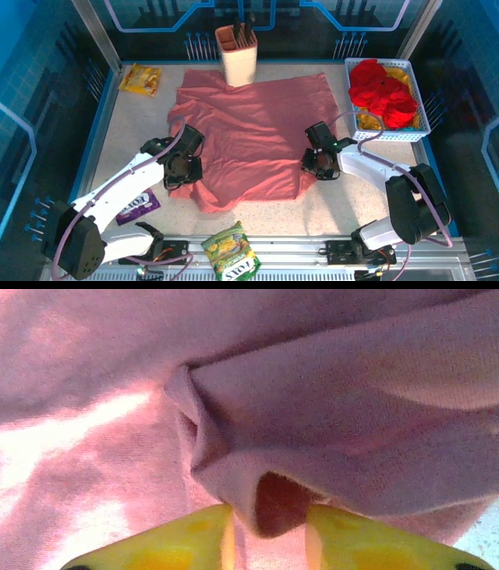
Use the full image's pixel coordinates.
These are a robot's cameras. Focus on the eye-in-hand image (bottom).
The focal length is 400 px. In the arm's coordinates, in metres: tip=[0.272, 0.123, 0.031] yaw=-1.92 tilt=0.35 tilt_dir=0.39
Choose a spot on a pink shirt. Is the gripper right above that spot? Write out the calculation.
Pink shirt: pixel (364, 425)
Going straight down, the gripper lands at: (273, 516)
Gap right in the picture ≈ 0.021 m
Gap up in the picture ≈ 0.021 m
Picture right, in the arm's axes = (cos(yaw), sin(yaw)) = (cos(-1.92), sin(-1.92)) = (-0.342, -0.940)
Picture up, in the arm's axes = (-sin(yaw), cos(yaw)) = (0.940, -0.342)
Move = gap right × picture right + gap up × picture up = 0.021 × (-0.342, -0.940) + 0.021 × (0.940, -0.342) = (0.013, -0.027) m
Goal = tip + move = (0.272, 0.123) + (0.013, -0.027) = (0.285, 0.096) m
Length of the move = √(0.013² + (-0.027)²) = 0.030 m
Lined up (within 0.02 m)? 0.030 ≥ 0.02, so no
